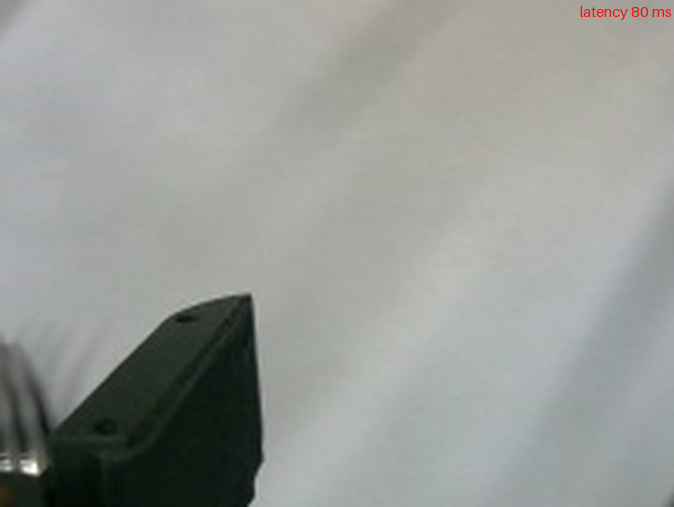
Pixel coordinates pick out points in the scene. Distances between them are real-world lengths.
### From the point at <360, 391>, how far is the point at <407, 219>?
Around 4.8 centimeters.

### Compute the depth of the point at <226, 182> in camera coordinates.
It's 20.1 centimeters away.

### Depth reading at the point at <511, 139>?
Close to 20.1 centimeters.

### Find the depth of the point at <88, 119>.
The depth is 20.4 centimeters.

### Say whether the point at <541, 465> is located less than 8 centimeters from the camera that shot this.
no

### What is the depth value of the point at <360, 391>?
19.3 centimeters or so.

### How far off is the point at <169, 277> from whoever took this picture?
Around 19.8 centimeters.

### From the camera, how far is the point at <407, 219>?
Roughly 19.9 centimeters.

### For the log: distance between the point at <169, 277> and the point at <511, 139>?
They're about 10.0 centimeters apart.

